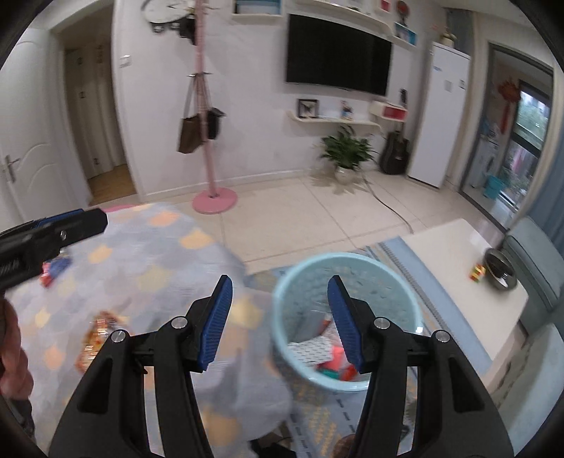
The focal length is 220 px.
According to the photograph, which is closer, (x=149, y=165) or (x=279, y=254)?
(x=279, y=254)

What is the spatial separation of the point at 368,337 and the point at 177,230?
1.089 feet

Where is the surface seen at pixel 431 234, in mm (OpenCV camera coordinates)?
(701, 26, 847)

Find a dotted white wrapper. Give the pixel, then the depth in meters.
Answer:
(310, 350), 0.387 meters

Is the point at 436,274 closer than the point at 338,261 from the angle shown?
No

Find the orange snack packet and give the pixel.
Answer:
(99, 336)

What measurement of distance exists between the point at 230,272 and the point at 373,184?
80.31 inches

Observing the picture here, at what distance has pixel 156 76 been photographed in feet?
3.541

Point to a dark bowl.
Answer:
(498, 270)

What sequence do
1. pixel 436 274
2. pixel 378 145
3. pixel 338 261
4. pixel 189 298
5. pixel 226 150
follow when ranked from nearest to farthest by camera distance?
pixel 189 298 → pixel 338 261 → pixel 436 274 → pixel 226 150 → pixel 378 145

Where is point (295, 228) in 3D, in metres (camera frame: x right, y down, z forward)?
(0.088, -0.005, 1.457)

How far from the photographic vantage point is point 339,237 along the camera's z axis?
1412 millimetres

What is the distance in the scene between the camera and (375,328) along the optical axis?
0.071 metres

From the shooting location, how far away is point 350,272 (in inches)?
16.94

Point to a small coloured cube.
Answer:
[477, 271]

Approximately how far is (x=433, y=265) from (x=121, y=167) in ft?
11.270

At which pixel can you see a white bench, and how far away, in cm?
(455, 260), 72.4 cm

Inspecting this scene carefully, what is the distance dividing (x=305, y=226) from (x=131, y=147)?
1.512 m

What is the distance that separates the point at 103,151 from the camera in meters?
2.130

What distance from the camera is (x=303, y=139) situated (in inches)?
70.68

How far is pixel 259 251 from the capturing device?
1.290m

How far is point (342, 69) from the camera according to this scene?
1394 millimetres
